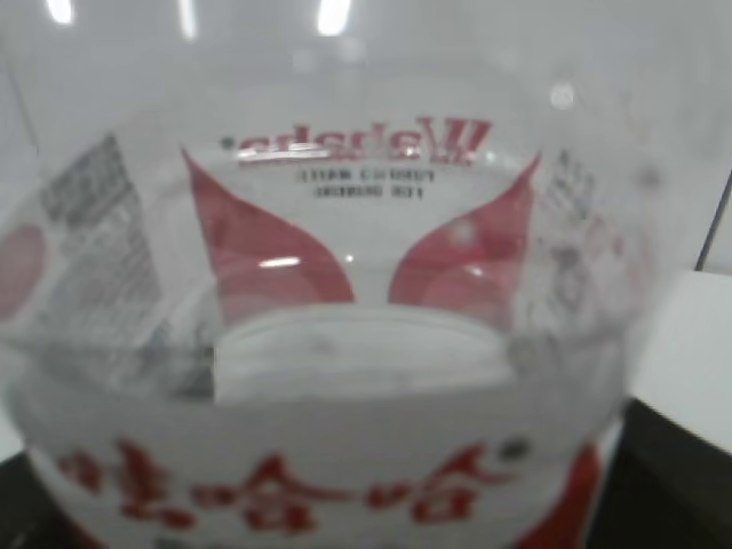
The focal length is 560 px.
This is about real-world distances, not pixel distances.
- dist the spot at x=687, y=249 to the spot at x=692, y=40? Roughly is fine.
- 12 centimeters.
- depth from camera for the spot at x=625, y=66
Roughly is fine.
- 27 centimeters.
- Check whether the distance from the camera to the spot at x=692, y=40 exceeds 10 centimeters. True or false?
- True.
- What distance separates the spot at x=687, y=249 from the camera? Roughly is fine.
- 31 centimeters.
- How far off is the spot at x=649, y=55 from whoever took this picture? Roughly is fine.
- 26 centimeters.
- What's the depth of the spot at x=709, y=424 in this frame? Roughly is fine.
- 23 centimeters.
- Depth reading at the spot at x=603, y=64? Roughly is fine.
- 27 centimeters.
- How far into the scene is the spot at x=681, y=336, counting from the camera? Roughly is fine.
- 27 centimeters.
